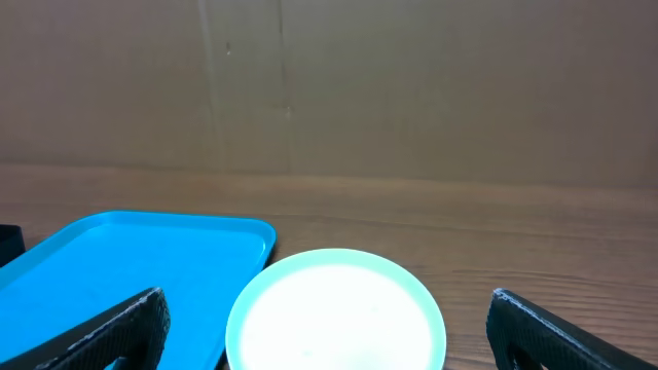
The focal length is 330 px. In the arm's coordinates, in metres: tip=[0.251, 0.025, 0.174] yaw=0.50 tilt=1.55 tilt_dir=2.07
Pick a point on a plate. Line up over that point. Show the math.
Plate: at (336, 307)
Where the gripper would land: below the image
Offset right in the image ≈ 0.007 m
Offset up in the image ≈ 0.168 m
Image right, in the arm's axes = (cos(yaw), sin(yaw)) = (cos(0.50), sin(0.50)) = (0.878, 0.479)
Image up, in the arm's axes = (-sin(yaw), cos(yaw)) = (-0.479, 0.878)
Move = offset right × image right + offset up × image up = 0.007 × (0.878, 0.479) + 0.168 × (-0.479, 0.878) = (-0.074, 0.151) m
New position = tip + move = (0.251, 0.025) + (-0.074, 0.151) = (0.177, 0.176) m
Distance to move = √((-0.074)² + 0.151²) = 0.168 m
Lined up before the move (within 0.02 m)? 0.168 ≥ 0.02, so no
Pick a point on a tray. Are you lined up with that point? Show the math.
Tray: at (113, 268)
Where the gripper would land: below the image
Offset right in the image ≈ -0.261 m
Offset up in the image ≈ 0.243 m
Image right, in the arm's axes = (cos(yaw), sin(yaw)) = (cos(0.50), sin(0.50)) = (0.878, 0.479)
Image up, in the arm's axes = (-sin(yaw), cos(yaw)) = (-0.479, 0.878)
Move = offset right × image right + offset up × image up = -0.261 × (0.878, 0.479) + 0.243 × (-0.479, 0.878) = (-0.346, 0.088) m
New position = tip + move = (0.251, 0.025) + (-0.346, 0.088) = (-0.095, 0.113) m
Distance to move = √((-0.346)² + 0.088²) = 0.357 m
Lined up (within 0.02 m)? 0.357 ≥ 0.02, so no
